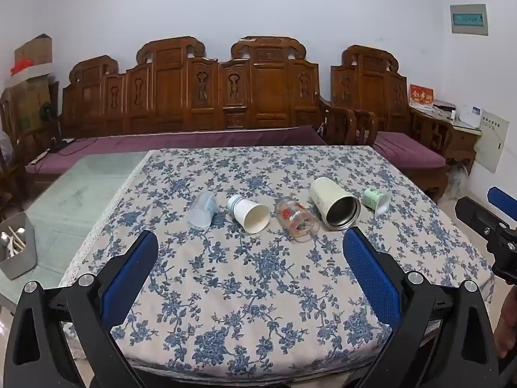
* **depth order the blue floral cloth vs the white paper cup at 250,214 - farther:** white paper cup
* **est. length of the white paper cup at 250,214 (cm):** 9.8
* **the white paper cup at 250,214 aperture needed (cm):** 5.6
